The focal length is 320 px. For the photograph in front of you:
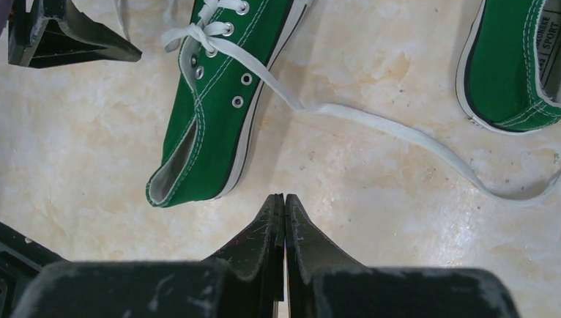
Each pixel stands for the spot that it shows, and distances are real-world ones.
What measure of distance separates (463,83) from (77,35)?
0.798ft

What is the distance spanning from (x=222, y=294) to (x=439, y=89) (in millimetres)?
232

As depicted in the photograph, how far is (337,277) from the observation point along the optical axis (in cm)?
3.3

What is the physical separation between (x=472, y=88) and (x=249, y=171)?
176 millimetres

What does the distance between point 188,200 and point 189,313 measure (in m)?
0.210

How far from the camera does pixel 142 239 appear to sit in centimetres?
31.5

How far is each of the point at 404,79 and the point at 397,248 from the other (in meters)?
0.126

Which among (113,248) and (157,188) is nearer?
(157,188)

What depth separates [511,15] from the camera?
0.162 meters

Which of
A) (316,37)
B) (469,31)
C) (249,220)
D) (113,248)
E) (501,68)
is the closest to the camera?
(501,68)

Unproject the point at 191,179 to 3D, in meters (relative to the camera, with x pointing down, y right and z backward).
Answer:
(0.014, -0.061, -0.222)

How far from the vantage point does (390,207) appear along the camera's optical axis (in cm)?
23.6

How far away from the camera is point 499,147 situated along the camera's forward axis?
211mm

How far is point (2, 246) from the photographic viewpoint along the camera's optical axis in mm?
390

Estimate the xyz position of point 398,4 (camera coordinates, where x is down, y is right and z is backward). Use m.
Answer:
(-0.114, 0.087, -0.229)

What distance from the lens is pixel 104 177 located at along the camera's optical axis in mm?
328

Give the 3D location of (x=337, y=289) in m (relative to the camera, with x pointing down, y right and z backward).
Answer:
(0.013, 0.006, -0.032)

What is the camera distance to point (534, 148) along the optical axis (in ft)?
0.668

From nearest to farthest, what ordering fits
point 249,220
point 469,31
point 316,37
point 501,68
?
point 501,68 < point 469,31 < point 316,37 < point 249,220

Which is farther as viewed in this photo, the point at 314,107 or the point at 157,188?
the point at 314,107

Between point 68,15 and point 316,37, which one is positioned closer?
point 68,15

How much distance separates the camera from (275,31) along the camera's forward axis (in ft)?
0.748

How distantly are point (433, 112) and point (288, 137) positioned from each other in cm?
11.2
